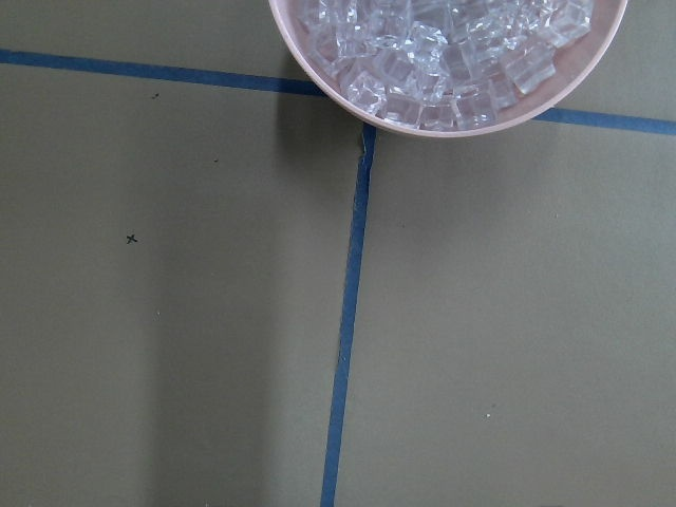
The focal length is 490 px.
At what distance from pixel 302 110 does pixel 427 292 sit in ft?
0.539

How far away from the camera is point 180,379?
368mm

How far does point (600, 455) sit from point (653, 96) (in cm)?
27.3

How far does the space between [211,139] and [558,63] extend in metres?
0.240

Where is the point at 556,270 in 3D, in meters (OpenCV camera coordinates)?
(0.162, 0.014, 0.366)

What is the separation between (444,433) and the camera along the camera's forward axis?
1.213 feet

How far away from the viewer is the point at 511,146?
0.363m

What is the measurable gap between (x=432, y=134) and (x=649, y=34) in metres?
0.226

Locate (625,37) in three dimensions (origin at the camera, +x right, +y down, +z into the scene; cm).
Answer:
(21.3, -15.9, 36.1)

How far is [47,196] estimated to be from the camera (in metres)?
0.364

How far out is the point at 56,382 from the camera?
0.368 meters

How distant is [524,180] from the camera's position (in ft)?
1.194

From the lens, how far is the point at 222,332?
1.205 ft

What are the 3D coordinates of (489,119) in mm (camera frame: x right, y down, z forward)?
(93, -82, 303)

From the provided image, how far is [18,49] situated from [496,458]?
473 millimetres

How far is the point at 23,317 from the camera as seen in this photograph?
36.7cm

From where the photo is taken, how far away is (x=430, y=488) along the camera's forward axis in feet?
1.217

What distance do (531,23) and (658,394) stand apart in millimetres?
286
